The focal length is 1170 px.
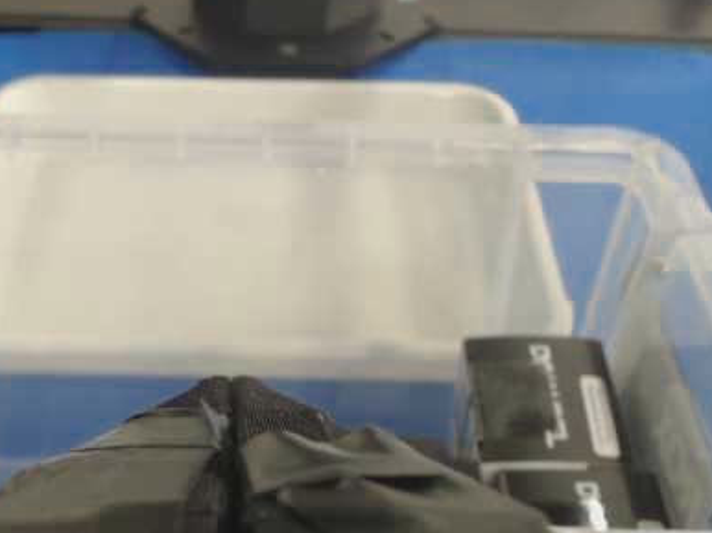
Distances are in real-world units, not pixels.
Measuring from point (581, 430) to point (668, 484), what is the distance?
31 millimetres

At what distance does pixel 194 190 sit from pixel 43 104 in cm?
14.1

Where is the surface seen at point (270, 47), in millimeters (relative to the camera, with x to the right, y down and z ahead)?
(-49, -125, 675)

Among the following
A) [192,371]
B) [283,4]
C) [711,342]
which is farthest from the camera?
[283,4]

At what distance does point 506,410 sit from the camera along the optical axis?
38.5 cm

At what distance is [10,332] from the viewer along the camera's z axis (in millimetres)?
455

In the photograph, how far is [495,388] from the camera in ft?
1.293

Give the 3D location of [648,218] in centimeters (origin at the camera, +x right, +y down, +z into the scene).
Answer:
(9.6, -1.6, 39.6)

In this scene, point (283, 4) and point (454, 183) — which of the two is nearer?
point (454, 183)

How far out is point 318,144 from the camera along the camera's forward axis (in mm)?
404

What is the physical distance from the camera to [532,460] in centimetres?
36.7

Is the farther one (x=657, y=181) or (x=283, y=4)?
(x=283, y=4)

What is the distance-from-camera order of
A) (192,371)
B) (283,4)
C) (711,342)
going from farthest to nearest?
1. (283,4)
2. (192,371)
3. (711,342)

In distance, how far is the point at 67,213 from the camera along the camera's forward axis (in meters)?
0.489

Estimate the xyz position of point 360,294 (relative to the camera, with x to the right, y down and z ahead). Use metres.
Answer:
(0.002, 0.012, 0.494)

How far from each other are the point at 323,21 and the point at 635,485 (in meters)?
0.394

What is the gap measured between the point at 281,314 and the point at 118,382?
77 mm

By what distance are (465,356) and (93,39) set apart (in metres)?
0.383

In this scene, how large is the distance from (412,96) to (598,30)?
0.624ft

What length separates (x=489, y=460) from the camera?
0.368m

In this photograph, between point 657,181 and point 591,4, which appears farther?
point 591,4

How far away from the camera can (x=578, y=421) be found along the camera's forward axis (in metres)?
0.381

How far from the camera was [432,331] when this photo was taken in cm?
48.1
